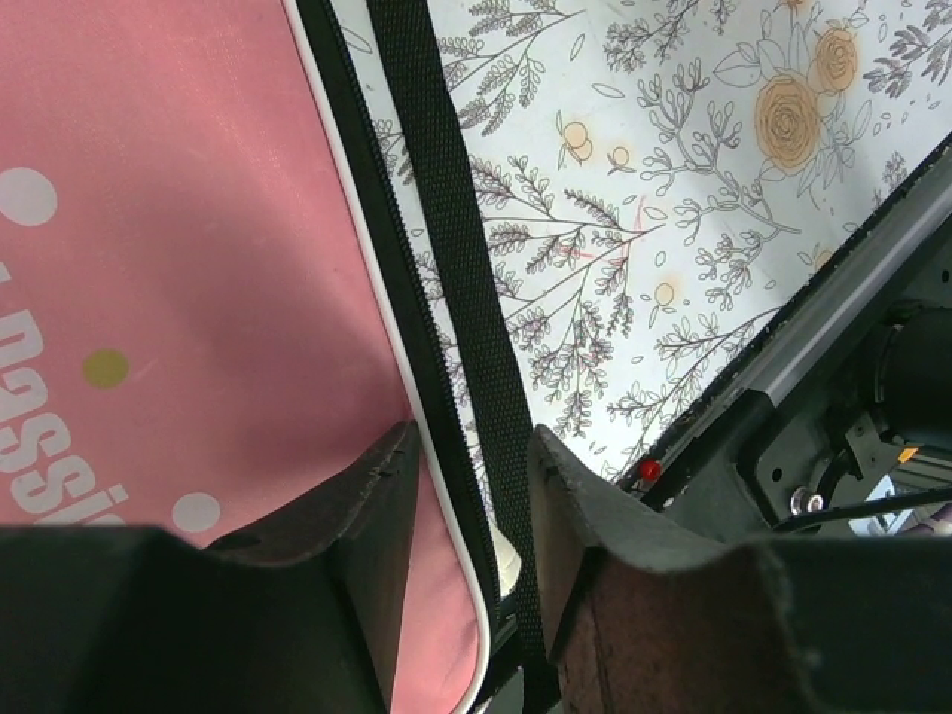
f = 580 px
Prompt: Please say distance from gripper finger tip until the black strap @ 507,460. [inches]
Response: 2.1

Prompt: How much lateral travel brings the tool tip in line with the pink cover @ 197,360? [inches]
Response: 2.6 to the left

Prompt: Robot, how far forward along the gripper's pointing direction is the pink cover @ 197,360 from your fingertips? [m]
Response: 0.007

